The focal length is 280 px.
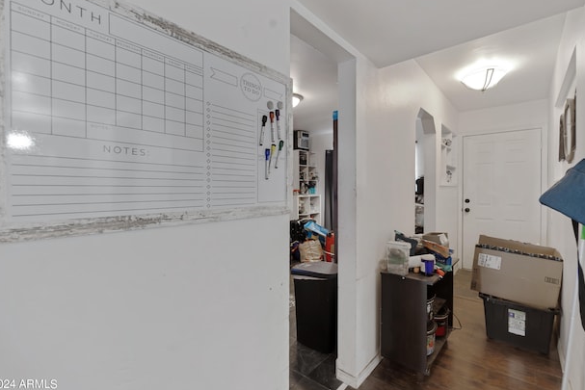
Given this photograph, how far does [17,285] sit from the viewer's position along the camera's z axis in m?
0.61

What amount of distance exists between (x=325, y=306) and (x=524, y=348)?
163 centimetres

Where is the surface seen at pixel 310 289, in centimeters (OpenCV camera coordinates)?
(14, 73, 216)

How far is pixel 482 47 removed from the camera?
239 centimetres

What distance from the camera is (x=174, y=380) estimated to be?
2.83 ft

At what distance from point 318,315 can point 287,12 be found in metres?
1.98

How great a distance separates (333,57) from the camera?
70.1 inches

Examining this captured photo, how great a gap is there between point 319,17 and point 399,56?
686mm

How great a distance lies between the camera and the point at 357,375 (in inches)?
70.5

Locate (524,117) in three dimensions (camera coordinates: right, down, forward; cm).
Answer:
(319, -106, 378)

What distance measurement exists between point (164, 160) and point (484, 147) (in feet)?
15.0

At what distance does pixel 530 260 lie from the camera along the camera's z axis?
6.91 feet

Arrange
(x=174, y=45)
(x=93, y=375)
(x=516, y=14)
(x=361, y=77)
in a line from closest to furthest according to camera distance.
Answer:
(x=93, y=375) < (x=174, y=45) < (x=516, y=14) < (x=361, y=77)

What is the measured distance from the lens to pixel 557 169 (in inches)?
100

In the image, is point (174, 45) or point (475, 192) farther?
point (475, 192)

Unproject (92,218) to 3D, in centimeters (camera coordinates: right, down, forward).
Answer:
(-50, 6, 70)

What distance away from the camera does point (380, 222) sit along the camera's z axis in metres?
2.09

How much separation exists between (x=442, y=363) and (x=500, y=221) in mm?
2831

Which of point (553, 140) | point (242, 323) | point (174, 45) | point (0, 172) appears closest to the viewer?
point (0, 172)

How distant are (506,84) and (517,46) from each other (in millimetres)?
982

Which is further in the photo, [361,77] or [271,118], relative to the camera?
[361,77]

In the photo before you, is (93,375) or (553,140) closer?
(93,375)

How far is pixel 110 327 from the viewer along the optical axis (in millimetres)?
735
